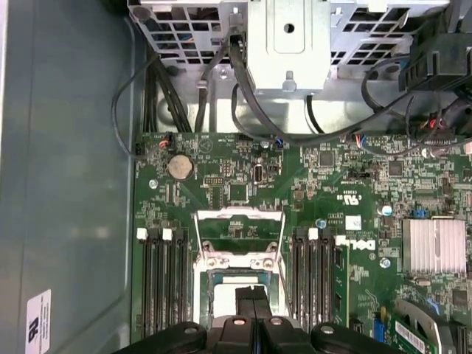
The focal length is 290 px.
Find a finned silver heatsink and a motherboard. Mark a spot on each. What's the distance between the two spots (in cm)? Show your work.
Finned silver heatsink: at (435, 241), depth ≈ 23.2 cm
Motherboard: at (351, 236), depth ≈ 24.3 cm
Difference across the image ≈ 6.4 cm
Depth difference = 24.3 - 23.2 = 1.1 cm
Total distance = sqrt(difference across the image^2 + depth difference^2) = sqrt(6.4^2 + 1.1^2) = 6.5 cm
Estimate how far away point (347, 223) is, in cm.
24.3
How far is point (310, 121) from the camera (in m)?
0.253
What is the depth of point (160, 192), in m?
0.248
